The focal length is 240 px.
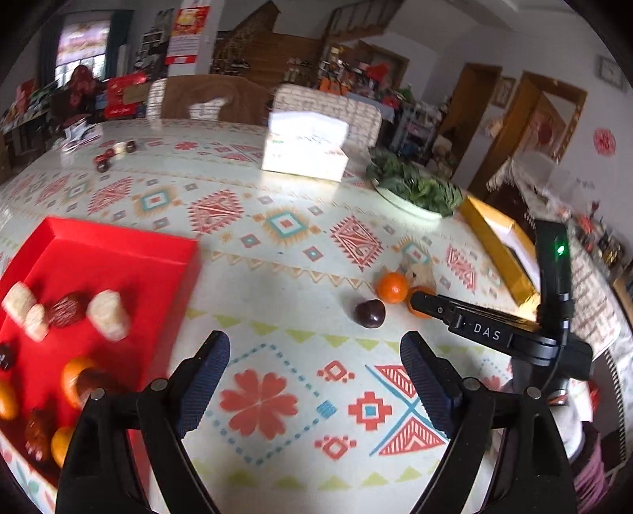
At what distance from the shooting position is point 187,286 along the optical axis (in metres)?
0.18

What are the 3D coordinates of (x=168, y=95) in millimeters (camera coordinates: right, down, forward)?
(-542, -629, 606)

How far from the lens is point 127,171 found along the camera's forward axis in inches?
11.75

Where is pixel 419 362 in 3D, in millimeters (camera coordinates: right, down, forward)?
(42, 39, 87)

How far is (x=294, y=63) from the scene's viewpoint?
2.69m

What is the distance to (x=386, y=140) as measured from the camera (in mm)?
3672

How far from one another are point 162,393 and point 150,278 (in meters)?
0.16

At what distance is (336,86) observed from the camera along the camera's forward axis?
81.16 inches

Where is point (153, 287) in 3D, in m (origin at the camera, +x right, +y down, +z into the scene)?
(-0.144, 0.018, 0.181)

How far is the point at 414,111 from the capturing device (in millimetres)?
3028

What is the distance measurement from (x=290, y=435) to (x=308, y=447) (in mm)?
16

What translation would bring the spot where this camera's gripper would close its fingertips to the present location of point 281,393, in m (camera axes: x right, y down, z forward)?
(-0.024, 0.057, 0.027)

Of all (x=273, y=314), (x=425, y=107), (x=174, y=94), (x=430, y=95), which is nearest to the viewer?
(x=273, y=314)

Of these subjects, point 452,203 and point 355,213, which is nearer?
point 355,213

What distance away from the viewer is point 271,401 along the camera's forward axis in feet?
0.50

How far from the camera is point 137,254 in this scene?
19.4 cm

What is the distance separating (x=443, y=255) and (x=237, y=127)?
0.57m

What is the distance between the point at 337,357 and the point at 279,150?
31.5 cm

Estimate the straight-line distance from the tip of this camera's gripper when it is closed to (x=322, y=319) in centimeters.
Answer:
8.3

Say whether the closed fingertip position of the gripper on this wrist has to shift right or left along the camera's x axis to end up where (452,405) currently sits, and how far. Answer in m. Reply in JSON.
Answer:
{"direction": "right", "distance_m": 0.045}

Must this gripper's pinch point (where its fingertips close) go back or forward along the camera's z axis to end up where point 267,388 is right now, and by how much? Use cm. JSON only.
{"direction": "forward", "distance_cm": 2.7}

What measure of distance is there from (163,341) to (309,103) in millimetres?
875

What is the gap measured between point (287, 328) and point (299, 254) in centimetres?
9.2

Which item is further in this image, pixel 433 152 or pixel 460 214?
pixel 433 152

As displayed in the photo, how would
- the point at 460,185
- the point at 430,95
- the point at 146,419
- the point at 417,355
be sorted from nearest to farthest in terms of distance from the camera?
the point at 146,419, the point at 417,355, the point at 460,185, the point at 430,95

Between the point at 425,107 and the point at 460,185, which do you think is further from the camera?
the point at 425,107

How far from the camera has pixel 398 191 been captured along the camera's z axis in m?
0.40
